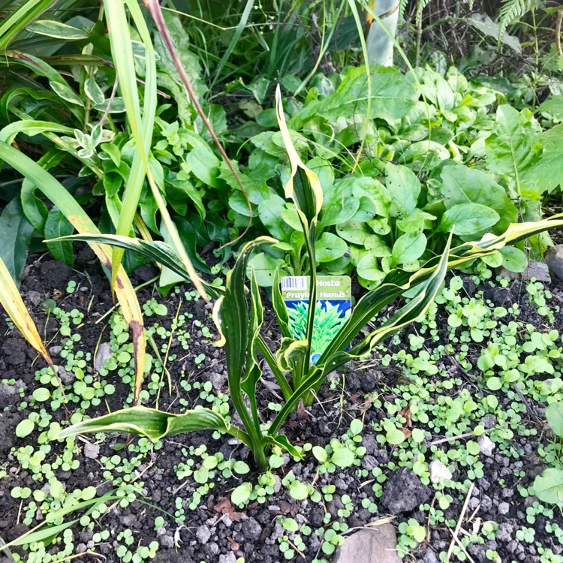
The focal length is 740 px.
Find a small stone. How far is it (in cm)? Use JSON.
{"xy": [530, 272], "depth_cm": 94.3}
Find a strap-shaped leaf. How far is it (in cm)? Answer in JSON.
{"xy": [239, 335], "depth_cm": 63.8}
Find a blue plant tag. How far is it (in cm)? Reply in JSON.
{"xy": [324, 310], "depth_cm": 81.3}
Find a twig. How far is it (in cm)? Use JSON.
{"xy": [456, 438], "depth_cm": 79.4}
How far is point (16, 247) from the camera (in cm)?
87.9
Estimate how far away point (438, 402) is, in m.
0.817
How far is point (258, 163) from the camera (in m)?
0.946
